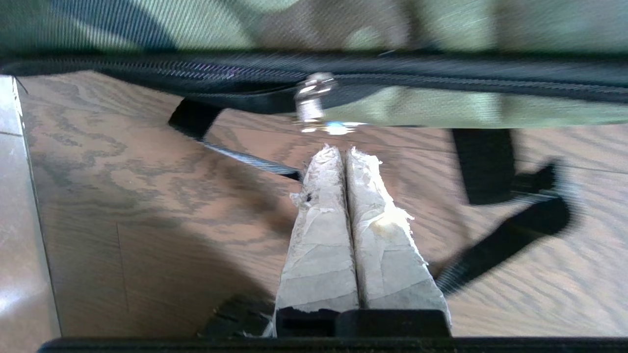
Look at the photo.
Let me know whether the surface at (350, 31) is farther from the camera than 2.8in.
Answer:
yes
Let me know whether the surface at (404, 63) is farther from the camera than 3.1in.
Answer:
yes
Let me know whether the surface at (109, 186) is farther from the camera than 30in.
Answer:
no
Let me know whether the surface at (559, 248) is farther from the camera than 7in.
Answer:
yes
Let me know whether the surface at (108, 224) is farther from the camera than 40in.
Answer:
no
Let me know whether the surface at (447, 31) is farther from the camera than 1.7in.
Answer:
yes
